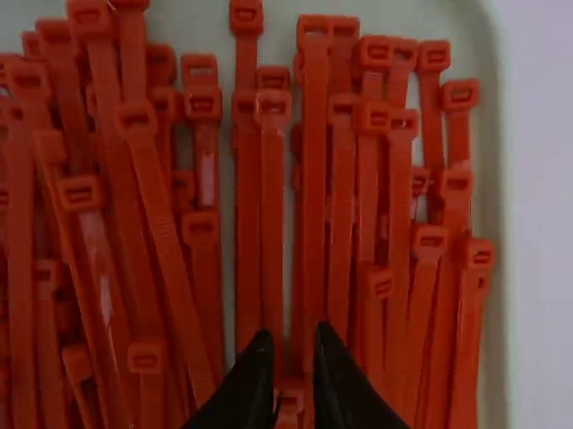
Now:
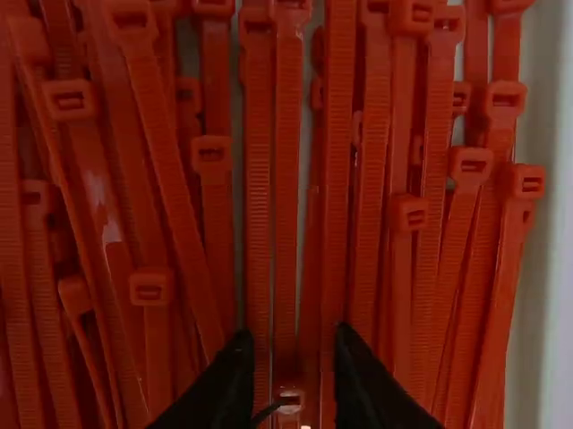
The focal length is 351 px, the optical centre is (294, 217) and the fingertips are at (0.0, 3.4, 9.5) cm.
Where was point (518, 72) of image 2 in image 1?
[469, 159]
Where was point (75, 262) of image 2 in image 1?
[79, 331]
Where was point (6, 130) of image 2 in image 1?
[24, 219]
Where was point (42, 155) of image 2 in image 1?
[54, 239]
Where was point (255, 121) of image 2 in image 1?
[244, 202]
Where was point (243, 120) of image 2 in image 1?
[232, 201]
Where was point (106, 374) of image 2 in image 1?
out of view
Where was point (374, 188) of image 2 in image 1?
[346, 261]
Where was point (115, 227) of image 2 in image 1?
[117, 300]
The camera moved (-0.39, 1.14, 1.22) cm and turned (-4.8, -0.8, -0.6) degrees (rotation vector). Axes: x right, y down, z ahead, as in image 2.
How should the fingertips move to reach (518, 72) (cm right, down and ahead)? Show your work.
Match in image 1: (469, 159)
Lens distortion: small
Without the rotation = (469, 159) rotated by (4.8, 0.8, 0.6) degrees = (479, 130)
Parallax in y = 130 - 72 = 58 px
Pixels from centre = 130 - 217 = -87 px
Depth = (focal length * move down - pixels from centre * move ahead) / parallax = (351 * 1.14 - (-87) * 1.22) / 58 = (400.14 - (-106.14)) / 58 = 506.28 / 58 = 8.7 cm
Right of the camera ~ 5.7 cm
Down from the camera ~ -3.7 cm
From the fingertips = (right, down, depth) - fingertips = (5.7, -3.7, 8.7) - (0.0, 3.4, 9.5) = (5.7, -7.1, -0.8) cm
If I closed now, would that point be between the fingertips? no
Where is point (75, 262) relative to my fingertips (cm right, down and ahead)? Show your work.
Match in image 1: (79, 331)
Lens distortion: small
Without the rotation = (79, 331) rotated by (4.8, 0.8, 0.6) degrees = (89, 296)
Parallax in y = 296 - 262 = 34 px
Pixels from centre = 296 - 217 = 79 px
Depth = (focal length * move down - pixels from centre * move ahead) / parallax = (351 * 1.14 - 79 * 1.22) / 34 = (400.14 - 96.38) / 34 = 303.76 / 34 = 8.9 cm
Right of the camera = (x - centre x) * depth / focal length = (75 - 294) * 8.9 / 351 = -5.6 cm
Down from the camera = (y - centre y) * depth / focal length = (262 - 217) * 8.9 / 351 = 1.1 cm
From the fingertips = (right, down, depth) - fingertips = (-5.6, 1.1, 8.9) - (0.0, 3.4, 9.5) = (-5.6, -2.3, -0.6) cm
If I closed now, would that point be between the fingertips? no
